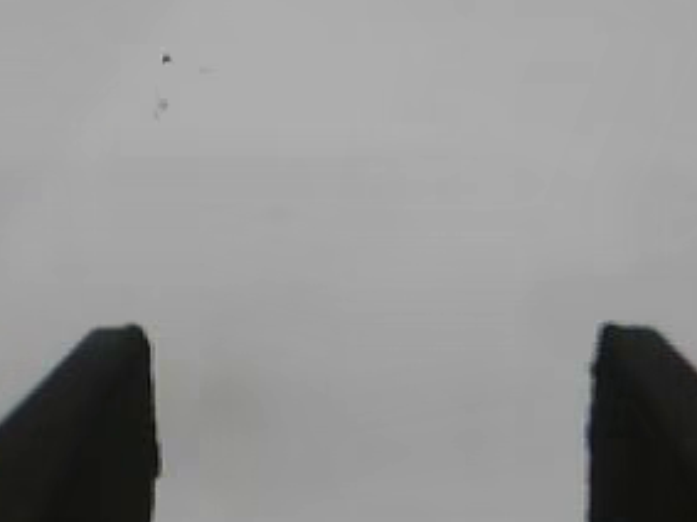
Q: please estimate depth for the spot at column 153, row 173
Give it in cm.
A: 40.5 cm.
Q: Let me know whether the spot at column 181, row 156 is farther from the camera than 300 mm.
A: Yep.
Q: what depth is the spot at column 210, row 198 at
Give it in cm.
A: 39.9 cm.
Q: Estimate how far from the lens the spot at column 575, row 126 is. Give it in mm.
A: 410 mm.
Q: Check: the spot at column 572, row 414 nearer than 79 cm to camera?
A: Yep.
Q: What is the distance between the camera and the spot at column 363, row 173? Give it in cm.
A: 40.3 cm.
